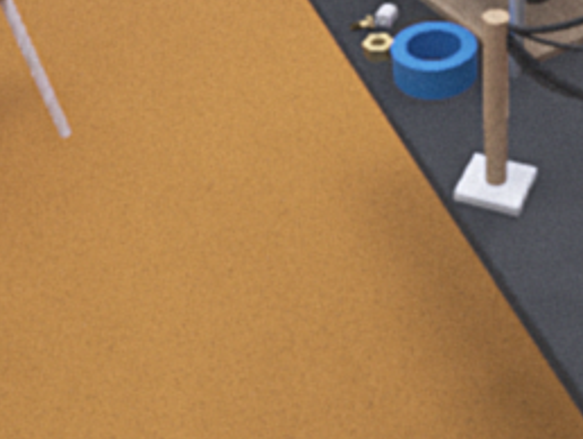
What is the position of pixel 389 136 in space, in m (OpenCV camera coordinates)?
(0.253, -0.213, 1.983)

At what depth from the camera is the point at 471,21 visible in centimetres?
108.3

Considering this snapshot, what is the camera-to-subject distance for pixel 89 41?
8.362 feet

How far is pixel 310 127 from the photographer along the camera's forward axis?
6.767 ft

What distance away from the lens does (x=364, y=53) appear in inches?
42.56

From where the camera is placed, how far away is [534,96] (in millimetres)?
963

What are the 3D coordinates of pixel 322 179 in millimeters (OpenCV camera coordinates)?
(76, -99, 1916)

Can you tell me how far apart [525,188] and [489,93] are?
0.443ft

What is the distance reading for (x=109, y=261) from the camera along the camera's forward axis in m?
1.85

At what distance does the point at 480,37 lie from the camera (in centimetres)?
105.2

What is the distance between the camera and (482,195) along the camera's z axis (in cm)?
83.9

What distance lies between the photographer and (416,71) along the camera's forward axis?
0.97 m

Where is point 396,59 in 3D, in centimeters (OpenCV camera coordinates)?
(13.6, -20.7, 98.8)
